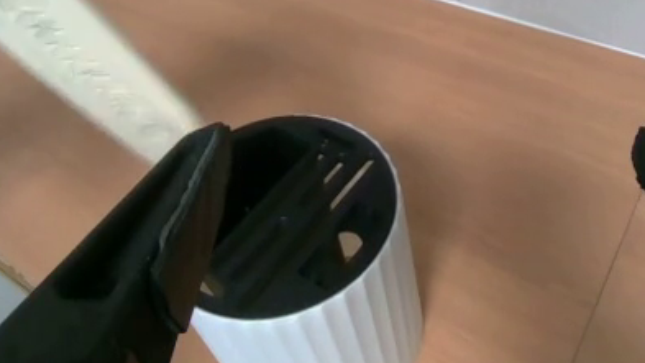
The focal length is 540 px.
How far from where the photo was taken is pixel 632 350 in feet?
1.46

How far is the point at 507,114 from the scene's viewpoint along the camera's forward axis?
2.099 feet

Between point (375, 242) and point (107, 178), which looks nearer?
point (375, 242)

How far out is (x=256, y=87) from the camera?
29.97 inches

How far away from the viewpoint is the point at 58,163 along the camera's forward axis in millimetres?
735

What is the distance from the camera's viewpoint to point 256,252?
32.1 centimetres

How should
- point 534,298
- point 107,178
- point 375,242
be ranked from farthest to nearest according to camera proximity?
point 107,178
point 534,298
point 375,242

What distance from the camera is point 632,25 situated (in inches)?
24.46

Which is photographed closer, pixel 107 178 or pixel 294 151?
pixel 294 151

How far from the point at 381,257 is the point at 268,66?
0.53 metres

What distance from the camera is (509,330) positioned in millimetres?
478

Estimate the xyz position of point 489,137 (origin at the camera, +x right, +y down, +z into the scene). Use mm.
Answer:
(201, -53, 621)

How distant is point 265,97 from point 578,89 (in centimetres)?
41.4

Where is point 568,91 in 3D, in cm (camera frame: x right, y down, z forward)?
(31.3, -11.4, 64.1)

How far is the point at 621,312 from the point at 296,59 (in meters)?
0.54

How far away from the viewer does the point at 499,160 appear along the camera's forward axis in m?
0.60

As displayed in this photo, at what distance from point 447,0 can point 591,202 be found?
0.40 meters

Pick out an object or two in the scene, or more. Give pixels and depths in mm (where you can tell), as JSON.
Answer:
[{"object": "holder", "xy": [309, 286], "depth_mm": 305}, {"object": "blade", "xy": [54, 15]}]
